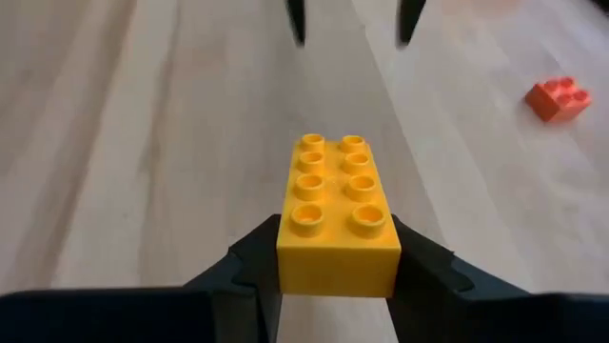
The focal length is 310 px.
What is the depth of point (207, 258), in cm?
18.4
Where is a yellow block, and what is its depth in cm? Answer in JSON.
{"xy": [339, 248], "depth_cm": 7.6}
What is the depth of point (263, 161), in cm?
22.4
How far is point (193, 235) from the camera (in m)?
0.192
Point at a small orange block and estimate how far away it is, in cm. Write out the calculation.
Pixel: (557, 99)
Opposite edges: (543, 83), (576, 116)
Span in the image = √((576 - 543)² + (116 - 83)²) = 47 px
True span ≈ 4.0 cm
Distance = focal length · true span / span in the image = 310 · 4.0 / 47 = 26.4 cm
